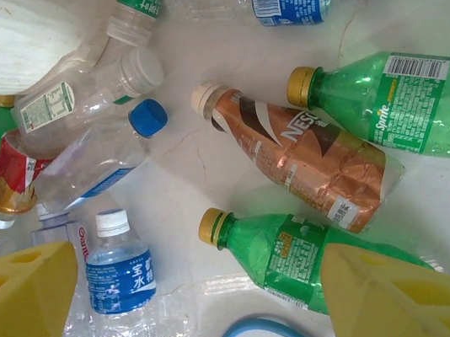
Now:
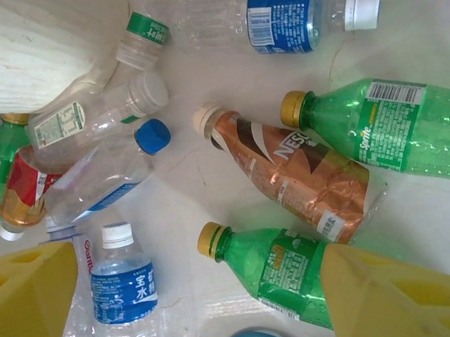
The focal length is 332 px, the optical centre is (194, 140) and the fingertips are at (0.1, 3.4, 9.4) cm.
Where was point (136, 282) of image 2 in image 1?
[133, 271]
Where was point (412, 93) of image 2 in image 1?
[436, 67]
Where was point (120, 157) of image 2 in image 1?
[113, 141]
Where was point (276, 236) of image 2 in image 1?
[283, 222]
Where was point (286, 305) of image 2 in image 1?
[294, 295]
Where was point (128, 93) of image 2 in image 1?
[120, 71]
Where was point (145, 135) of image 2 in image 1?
[140, 116]
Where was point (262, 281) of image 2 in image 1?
[268, 270]
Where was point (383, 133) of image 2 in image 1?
[402, 112]
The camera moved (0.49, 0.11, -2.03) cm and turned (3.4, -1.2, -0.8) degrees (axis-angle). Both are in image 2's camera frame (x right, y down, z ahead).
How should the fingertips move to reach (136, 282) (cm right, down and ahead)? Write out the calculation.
Same point in image 1: (133, 271)
Lens distortion: small
With the camera's turn undone = (133, 271) rotated by (-3.4, 1.2, 0.8) degrees = (137, 293)
Shift in y = 293 - 282 = 11 px
Pixels from centre = 293 - 140 = 153 px
Depth = (focal length · move down - pixels from centre · move ahead) / shift = (332 · 0.11 - 153 · (-2.03)) / 11 = (36.52 - (-310.59)) / 11 = 347.11 / 11 = 31.6 cm
Right of the camera = (x - centre x) · depth / focal length = (136 - 194) · 31.6 / 332 = -5.5 cm
Down from the camera = (y - centre y) · depth / focal length = (282 - 140) · 31.6 / 332 = 13.5 cm
Offset = (right, down, depth) - fingertips = (-5.5, 13.5, 31.6) - (0.1, 3.4, 9.4) = (-5.6, 10.1, 22.2) cm
If I closed now, would that point be between the fingertips? no
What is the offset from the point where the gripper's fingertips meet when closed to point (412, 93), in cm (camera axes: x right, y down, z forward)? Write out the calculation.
Same point in image 1: (436, 67)
Lens distortion: small
With the camera's turn undone = (436, 67) rotated by (-3.4, 1.2, 0.8) degrees = (445, 90)
Shift in x = 445 - 412 = 33 px
Pixels from centre = 445 - 194 = 251 px
Depth = (focal length · move right - pixels from centre · move ahead) / shift = (332 · 0.49 - 251 · (-2.03)) / 33 = (162.68 - (-509.53)) / 33 = 672.21 / 33 = 20.4 cm
Right of the camera ≈ 13.5 cm
Down from the camera ≈ -3.0 cm
Offset = (right, down, depth) - fingertips = (13.5, -3.0, 20.4) - (0.1, 3.4, 9.4) = (13.4, -6.4, 11.0) cm
If I closed now, would that point be between the fingertips? no
